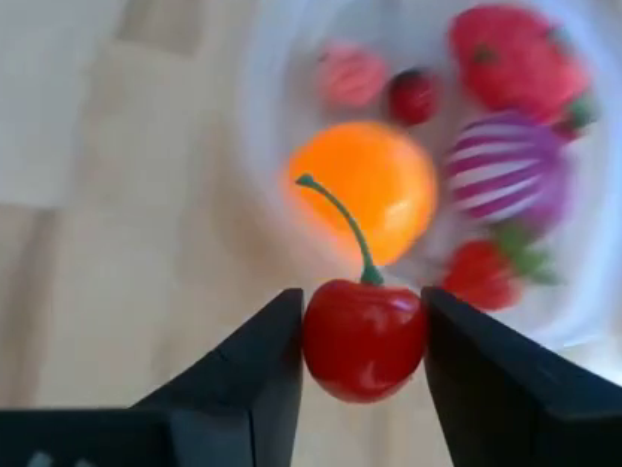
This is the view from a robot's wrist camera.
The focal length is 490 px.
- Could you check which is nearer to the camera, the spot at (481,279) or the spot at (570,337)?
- the spot at (481,279)
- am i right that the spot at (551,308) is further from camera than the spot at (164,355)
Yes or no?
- yes
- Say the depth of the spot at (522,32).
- around 7.8 in
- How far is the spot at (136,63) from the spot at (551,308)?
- around 8.7 in
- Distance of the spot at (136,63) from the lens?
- around 7.3 in
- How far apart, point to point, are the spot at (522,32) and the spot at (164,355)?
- around 7.5 in
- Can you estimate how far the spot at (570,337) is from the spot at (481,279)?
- around 3.4 in
